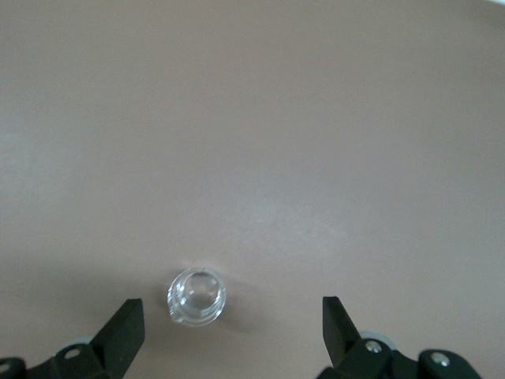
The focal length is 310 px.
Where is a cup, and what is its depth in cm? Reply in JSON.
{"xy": [196, 296], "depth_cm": 32.2}
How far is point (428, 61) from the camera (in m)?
0.405
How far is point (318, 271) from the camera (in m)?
0.339
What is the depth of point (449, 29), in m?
0.418
